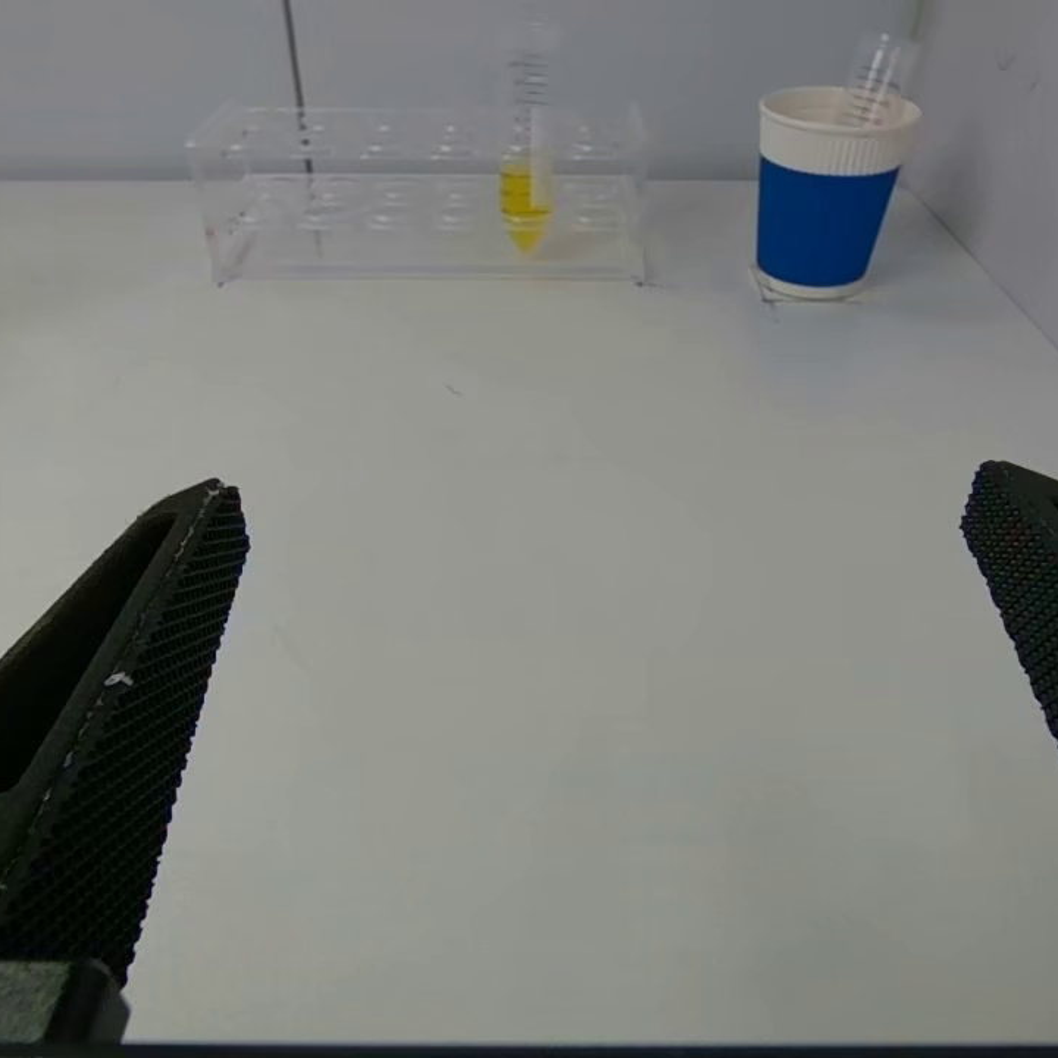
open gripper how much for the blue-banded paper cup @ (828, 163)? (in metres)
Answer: roughly 0.063 metres
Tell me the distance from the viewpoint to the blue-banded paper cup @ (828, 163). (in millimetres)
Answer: The camera is 453 millimetres from the blue-banded paper cup @ (828, 163).
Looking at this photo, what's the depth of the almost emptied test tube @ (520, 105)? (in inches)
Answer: Somewhere near 25.1 inches.
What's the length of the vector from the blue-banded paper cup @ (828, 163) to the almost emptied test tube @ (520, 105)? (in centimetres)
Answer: approx 26.2 centimetres
